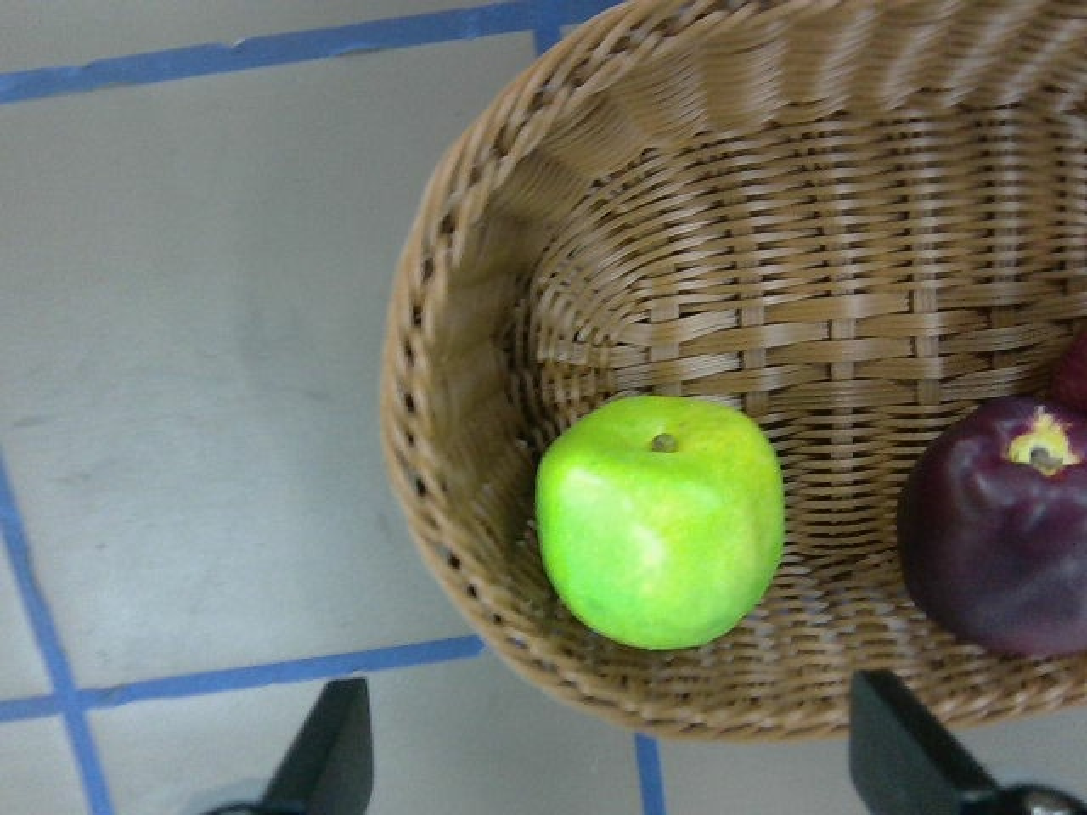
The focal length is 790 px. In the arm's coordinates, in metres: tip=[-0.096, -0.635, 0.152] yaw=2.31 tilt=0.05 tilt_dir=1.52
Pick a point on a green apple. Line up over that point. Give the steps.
Green apple: at (659, 518)
Where the gripper would land: (576, 555)
Gap right in the image ≈ 0.025 m
Gap up in the image ≈ 0.012 m
Image right, in the arm's axes = (cos(yaw), sin(yaw)) = (cos(2.31), sin(2.31)) = (-0.674, 0.739)
Image up, in the arm's axes = (-sin(yaw), cos(yaw)) = (-0.739, -0.674)
Move = gap right × image right + gap up × image up = 0.025 × (-0.674, 0.739) + 0.012 × (-0.739, -0.674) = (-0.026, 0.010) m
Goal = tip + move = (-0.096, -0.635) + (-0.026, 0.010) = (-0.122, -0.625) m
Distance to move = √((-0.026)² + 0.010²) = 0.028 m
Lined up before the move (within 0.02 m)? 0.028 ≥ 0.02, so no
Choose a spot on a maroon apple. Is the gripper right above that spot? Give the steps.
Maroon apple: at (1004, 544)
Where the gripper would land: (576, 555)
Gap right in the image ≈ 0.136 m
Gap up in the image ≈ -0.002 m
Image right, in the arm's axes = (cos(yaw), sin(yaw)) = (cos(2.31), sin(2.31)) = (-0.674, 0.739)
Image up, in the arm's axes = (-sin(yaw), cos(yaw)) = (-0.739, -0.674)
Move = gap right × image right + gap up × image up = 0.136 × (-0.674, 0.739) + (-0.002) × (-0.739, -0.674) = (-0.090, 0.102) m
Goal = tip + move = (-0.096, -0.635) + (-0.090, 0.102) = (-0.186, -0.533) m
Distance to move = √((-0.090)² + 0.102²) = 0.136 m
Lined up (within 0.02 m)? 0.136 ≥ 0.02, so no
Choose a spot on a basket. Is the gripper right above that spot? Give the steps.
Basket: at (816, 257)
Where the gripper would land: (576, 555)
Gap right in the image ≈ 0.093 m
Gap up in the image ≈ 0.090 m
Image right, in the arm's axes = (cos(yaw), sin(yaw)) = (cos(2.31), sin(2.31)) = (-0.674, 0.739)
Image up, in the arm's axes = (-sin(yaw), cos(yaw)) = (-0.739, -0.674)
Move = gap right × image right + gap up × image up = 0.093 × (-0.674, 0.739) + 0.090 × (-0.739, -0.674) = (-0.129, 0.008) m
Goal = tip + move = (-0.096, -0.635) + (-0.129, 0.008) = (-0.225, -0.627) m
Distance to move = √((-0.129)² + 0.008²) = 0.129 m
Lined up (within 0.02 m)? 0.129 ≥ 0.02, so no
